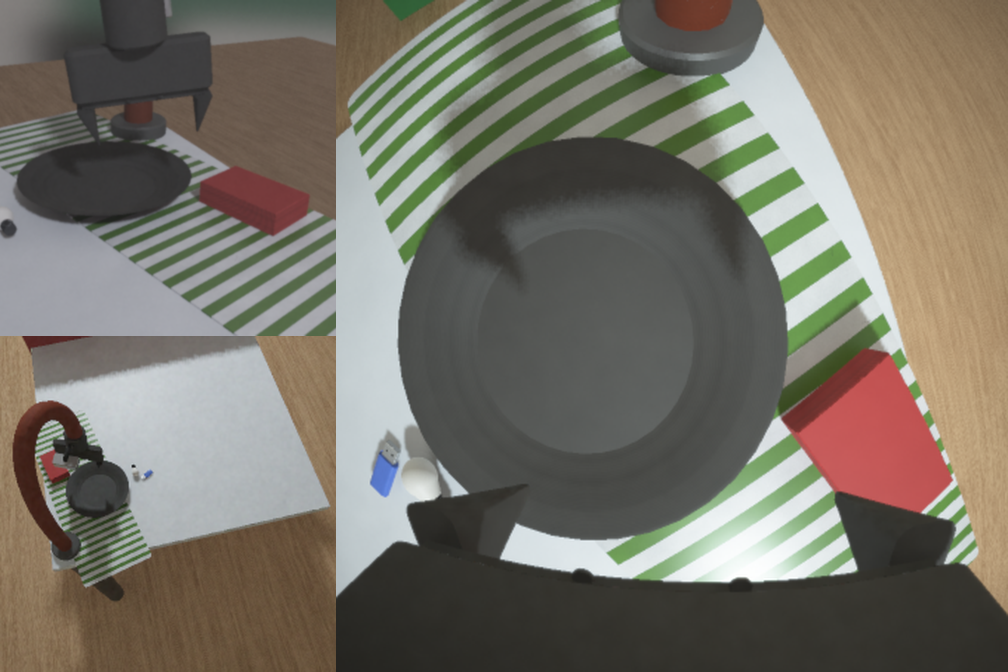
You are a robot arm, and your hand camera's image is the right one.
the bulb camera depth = 6.7 in
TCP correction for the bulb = left by 6.3 in, down by 1.3 in
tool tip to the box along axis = 2.7 in
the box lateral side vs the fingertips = right
